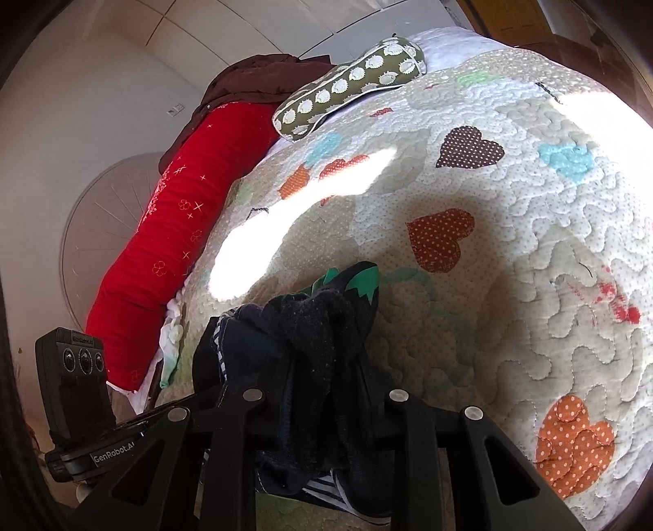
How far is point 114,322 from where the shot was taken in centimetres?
41.9

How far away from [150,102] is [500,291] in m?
2.355

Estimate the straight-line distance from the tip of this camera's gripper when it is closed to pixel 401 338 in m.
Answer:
0.059

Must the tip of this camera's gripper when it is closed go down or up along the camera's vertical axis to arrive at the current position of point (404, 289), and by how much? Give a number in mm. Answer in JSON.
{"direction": "up", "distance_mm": 31}

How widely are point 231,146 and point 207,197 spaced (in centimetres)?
18.2

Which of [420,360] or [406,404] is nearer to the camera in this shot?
[406,404]

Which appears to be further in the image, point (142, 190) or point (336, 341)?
point (142, 190)

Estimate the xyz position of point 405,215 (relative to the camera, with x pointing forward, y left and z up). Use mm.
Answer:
(210, -74, 59)

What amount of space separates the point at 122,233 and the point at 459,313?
1.640m

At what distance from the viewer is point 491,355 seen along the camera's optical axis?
11.3 cm

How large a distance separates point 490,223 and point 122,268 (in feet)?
2.221

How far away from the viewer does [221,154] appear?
59.6 cm

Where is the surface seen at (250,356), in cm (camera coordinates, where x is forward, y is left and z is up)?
(12.5, 3.8, -4.0)

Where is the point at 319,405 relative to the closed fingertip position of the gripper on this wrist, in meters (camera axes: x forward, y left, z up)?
(-0.035, 0.002, -0.014)

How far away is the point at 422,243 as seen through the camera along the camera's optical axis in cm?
18.3

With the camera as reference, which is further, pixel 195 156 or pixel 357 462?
pixel 195 156

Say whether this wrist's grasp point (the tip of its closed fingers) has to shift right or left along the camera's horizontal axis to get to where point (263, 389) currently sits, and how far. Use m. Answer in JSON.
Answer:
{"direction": "left", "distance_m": 0.022}

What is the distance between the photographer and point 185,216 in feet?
1.759

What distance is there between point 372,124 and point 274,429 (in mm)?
402

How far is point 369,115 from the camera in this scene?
36.0 cm

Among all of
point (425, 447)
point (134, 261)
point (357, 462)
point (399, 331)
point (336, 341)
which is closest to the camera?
point (425, 447)

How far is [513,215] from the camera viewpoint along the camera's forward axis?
13.8cm

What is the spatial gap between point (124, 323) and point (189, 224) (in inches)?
11.33

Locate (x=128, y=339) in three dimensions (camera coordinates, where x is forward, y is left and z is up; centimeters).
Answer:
(43.4, 44.0, -13.2)

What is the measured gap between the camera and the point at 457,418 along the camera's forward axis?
0.067 m

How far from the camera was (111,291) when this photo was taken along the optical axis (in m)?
0.436

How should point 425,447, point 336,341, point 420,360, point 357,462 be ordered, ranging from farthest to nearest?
point 420,360 > point 336,341 > point 357,462 > point 425,447
